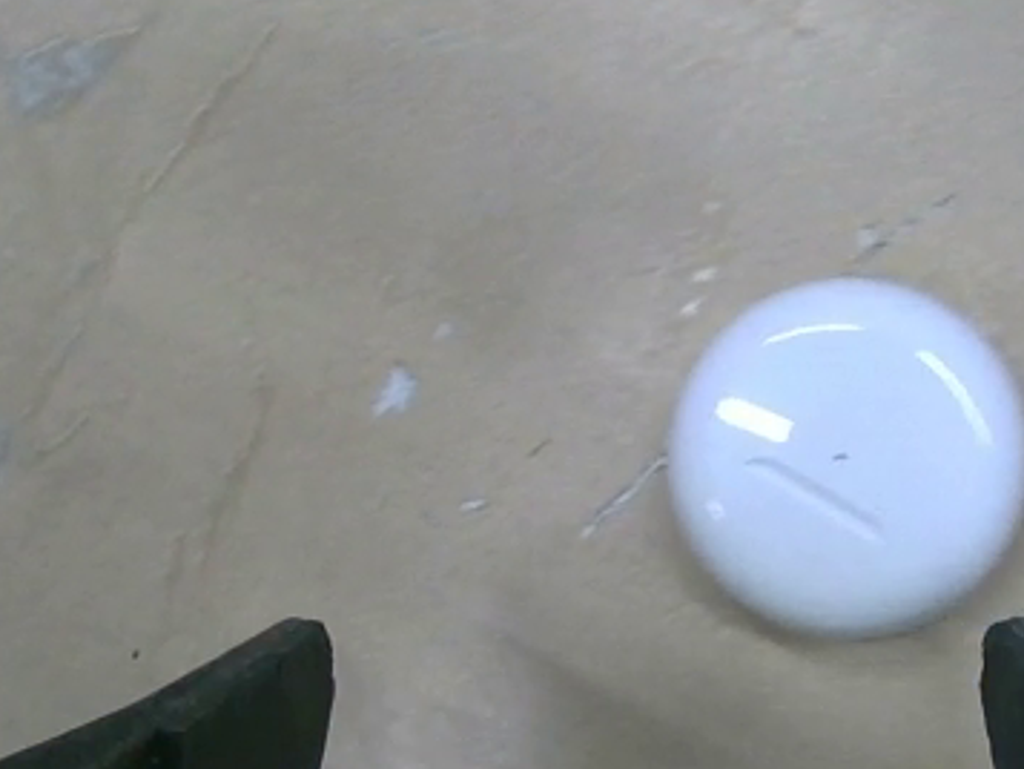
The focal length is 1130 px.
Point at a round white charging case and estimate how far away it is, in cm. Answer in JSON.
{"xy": [847, 457], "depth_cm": 14.9}
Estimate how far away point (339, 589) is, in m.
0.188
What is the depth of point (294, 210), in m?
0.187
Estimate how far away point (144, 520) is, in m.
0.196
